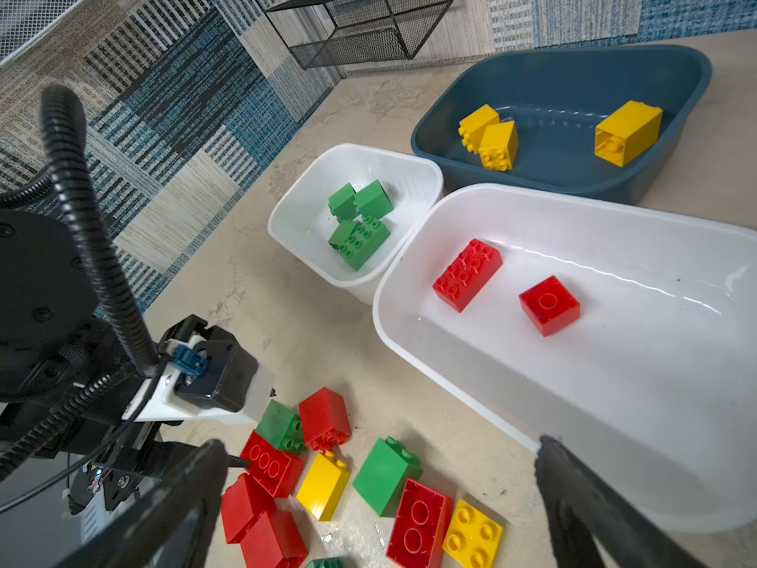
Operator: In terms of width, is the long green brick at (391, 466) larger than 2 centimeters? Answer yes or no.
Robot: yes
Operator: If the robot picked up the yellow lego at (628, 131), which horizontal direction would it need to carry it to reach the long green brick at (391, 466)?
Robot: left
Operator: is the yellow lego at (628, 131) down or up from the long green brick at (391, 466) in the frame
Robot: up
